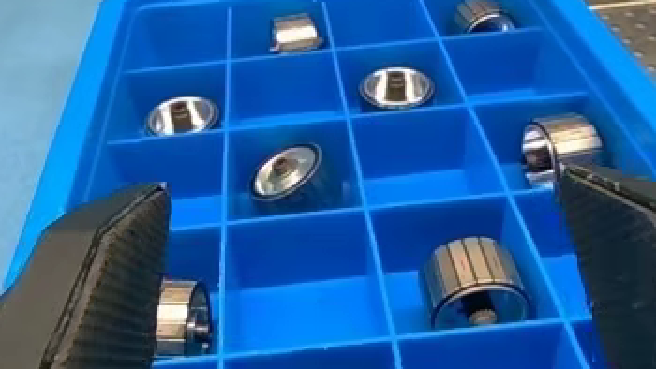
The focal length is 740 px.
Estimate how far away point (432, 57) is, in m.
0.348
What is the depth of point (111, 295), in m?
0.078
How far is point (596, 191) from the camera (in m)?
0.093
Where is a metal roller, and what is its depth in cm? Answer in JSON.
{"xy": [473, 287], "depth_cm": 23.7}
